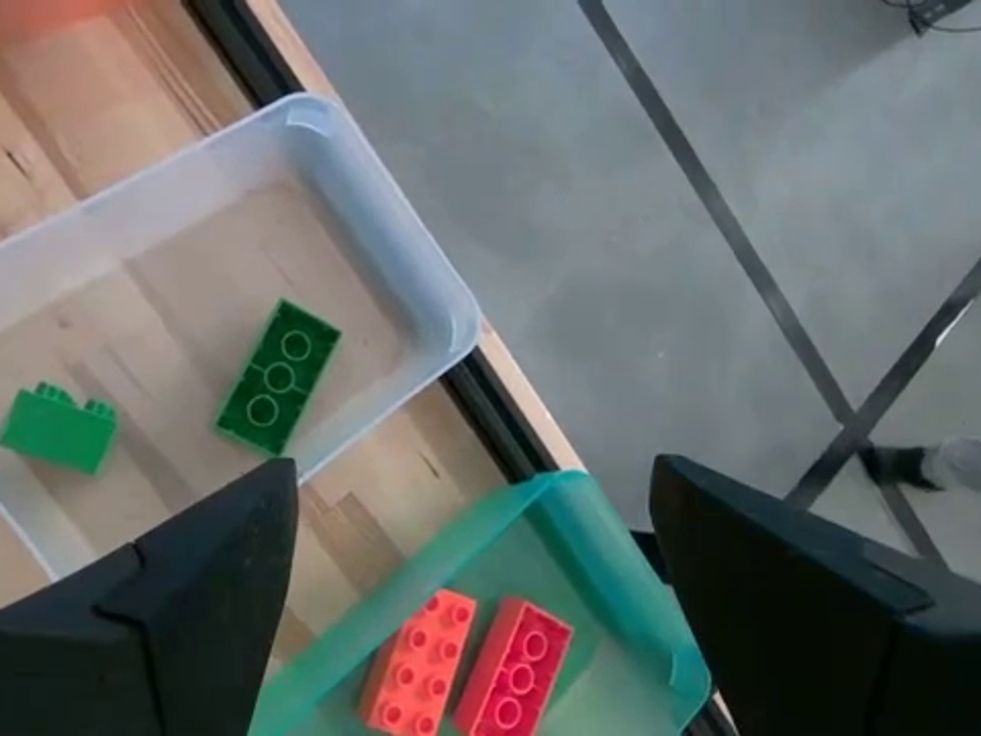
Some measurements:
the green bin at pixel 612,534 offset left or right: Right by 7.7 centimeters
TCP vertical move in camera frame for the green bin at pixel 612,534: Down
depth at the green bin at pixel 612,534: 30.0 centimeters
